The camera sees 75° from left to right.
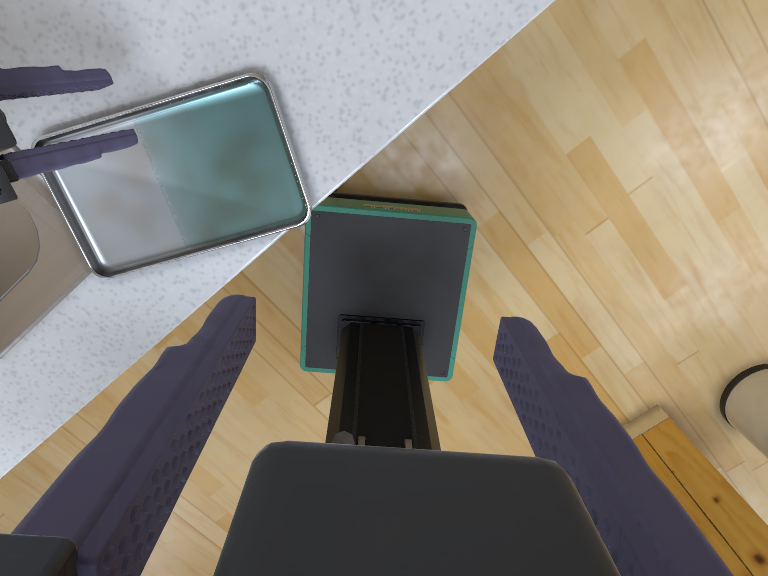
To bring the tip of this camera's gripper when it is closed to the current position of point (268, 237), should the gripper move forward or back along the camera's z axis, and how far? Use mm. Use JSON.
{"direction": "forward", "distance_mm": 295}

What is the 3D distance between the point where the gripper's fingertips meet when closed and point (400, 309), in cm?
105.3

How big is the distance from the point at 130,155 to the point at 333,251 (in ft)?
2.435

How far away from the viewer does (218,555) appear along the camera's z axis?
1829mm

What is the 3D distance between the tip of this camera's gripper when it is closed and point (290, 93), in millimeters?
316

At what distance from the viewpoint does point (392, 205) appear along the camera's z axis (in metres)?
1.193

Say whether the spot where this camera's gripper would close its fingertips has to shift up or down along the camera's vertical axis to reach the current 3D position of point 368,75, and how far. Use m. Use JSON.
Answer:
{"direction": "up", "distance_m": 0.191}

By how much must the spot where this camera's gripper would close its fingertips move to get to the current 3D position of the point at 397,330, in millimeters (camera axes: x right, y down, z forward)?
(34, 88, 1020)

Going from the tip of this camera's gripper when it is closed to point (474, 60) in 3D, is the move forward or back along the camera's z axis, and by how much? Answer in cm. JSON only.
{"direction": "forward", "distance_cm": 24.3}

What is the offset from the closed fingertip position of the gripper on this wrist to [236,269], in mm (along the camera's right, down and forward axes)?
(-138, -31, 305)

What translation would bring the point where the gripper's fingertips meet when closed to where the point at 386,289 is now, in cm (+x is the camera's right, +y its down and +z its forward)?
(0.8, -1.0, 103.2)

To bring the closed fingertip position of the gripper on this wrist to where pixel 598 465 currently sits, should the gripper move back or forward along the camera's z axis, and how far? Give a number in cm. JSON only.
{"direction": "back", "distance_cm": 6.9}

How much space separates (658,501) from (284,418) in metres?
1.618

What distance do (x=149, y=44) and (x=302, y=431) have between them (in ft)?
4.612

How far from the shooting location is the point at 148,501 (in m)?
0.085

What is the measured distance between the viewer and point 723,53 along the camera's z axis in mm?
1246

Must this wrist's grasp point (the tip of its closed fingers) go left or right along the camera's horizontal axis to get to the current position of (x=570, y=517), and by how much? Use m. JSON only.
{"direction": "right", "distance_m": 0.018}

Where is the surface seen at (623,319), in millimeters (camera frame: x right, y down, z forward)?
(726, 95, 1508)

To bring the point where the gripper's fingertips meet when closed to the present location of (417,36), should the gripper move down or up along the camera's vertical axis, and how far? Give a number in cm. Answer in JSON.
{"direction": "up", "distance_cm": 21.8}

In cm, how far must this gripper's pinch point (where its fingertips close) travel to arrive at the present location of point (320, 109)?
30.8
